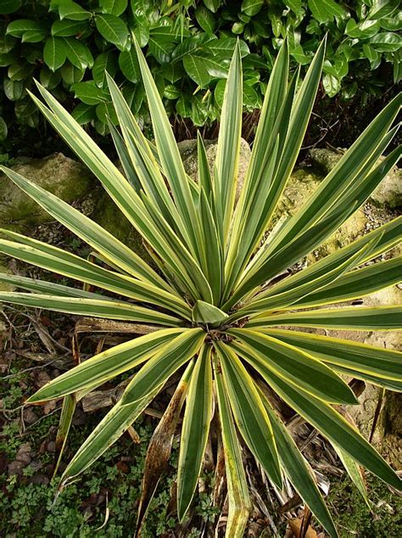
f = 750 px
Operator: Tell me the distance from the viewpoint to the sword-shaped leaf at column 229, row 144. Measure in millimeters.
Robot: 1519 millimeters
